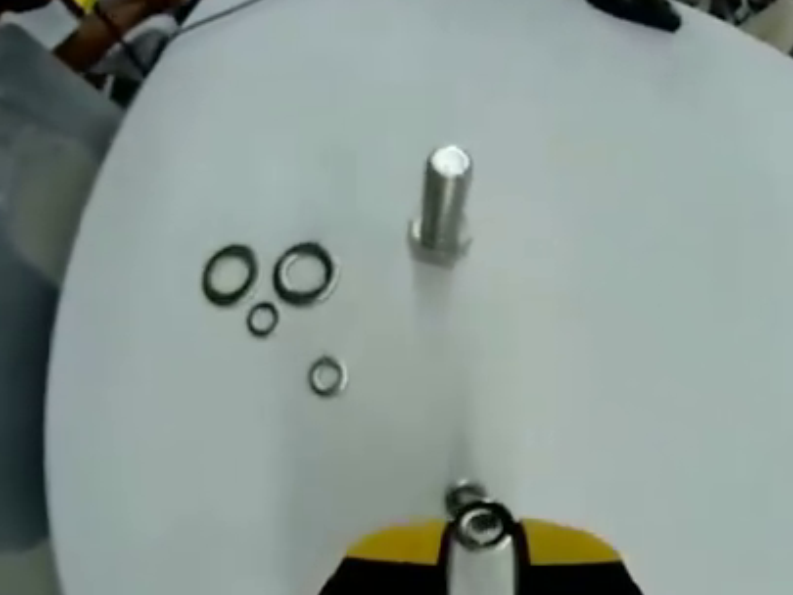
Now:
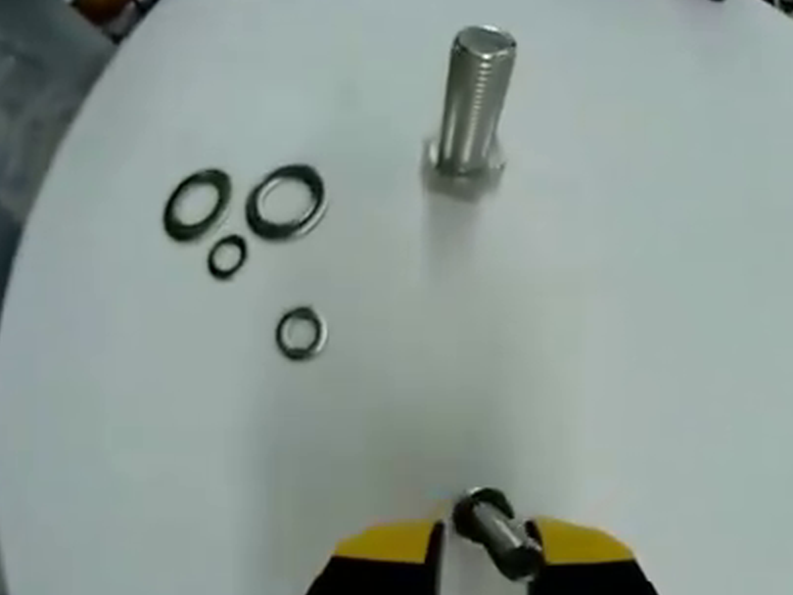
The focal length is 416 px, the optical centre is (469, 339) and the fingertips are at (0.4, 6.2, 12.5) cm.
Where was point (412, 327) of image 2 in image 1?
[409, 369]
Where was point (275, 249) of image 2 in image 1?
[300, 312]
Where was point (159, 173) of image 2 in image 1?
[188, 245]
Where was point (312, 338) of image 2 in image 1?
[335, 381]
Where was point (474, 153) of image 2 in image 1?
[448, 234]
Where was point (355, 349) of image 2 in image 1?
[368, 388]
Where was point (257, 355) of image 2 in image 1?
[291, 396]
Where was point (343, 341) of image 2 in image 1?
[359, 382]
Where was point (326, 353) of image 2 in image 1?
[347, 391]
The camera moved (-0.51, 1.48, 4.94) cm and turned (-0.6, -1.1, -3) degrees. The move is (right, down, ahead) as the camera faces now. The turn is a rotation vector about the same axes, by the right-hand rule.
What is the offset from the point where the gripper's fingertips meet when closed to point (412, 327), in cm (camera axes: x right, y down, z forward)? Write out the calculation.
Match in image 1: (409, 369)
Lens distortion: small
With the camera's turn undone = (409, 369) rotated by (0.6, 1.1, 3) degrees = (416, 362)
Parallax in y = 362 - 327 = 35 px
Pixels from centre = 362 - 339 = 23 px
Depth = (focal length * move down - pixels from centre * move ahead) / parallax = (416 * 1.48 - 23 * 4.94) / 35 = (615.68 - 113.62) / 35 = 502.06 / 35 = 14.3 cm
Right of the camera = (x - centre x) * depth / focal length = (412 - 469) * 14.3 / 416 = -2.0 cm
Down from the camera = (y - centre y) * depth / focal length = (327 - 339) * 14.3 / 416 = -0.4 cm
Offset = (right, down, depth) - fingertips = (-2.0, -0.4, 14.3) - (0.4, 6.2, 12.5) = (-2.4, -6.6, 1.8) cm
Would the fingertips close on that exact spot? no
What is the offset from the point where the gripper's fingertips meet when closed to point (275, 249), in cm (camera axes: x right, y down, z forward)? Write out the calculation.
Match in image 1: (300, 312)
Lens distortion: too large to triangulate
Estimated depth ~ 14.0 cm
Right of the camera ~ -7.2 cm
Down from the camera ~ -3.3 cm
Offset = (right, down, depth) - fingertips = (-7.2, -3.3, 14.0) - (0.4, 6.2, 12.5) = (-7.6, -9.5, 1.5) cm
Would the fingertips close on that exact spot? no
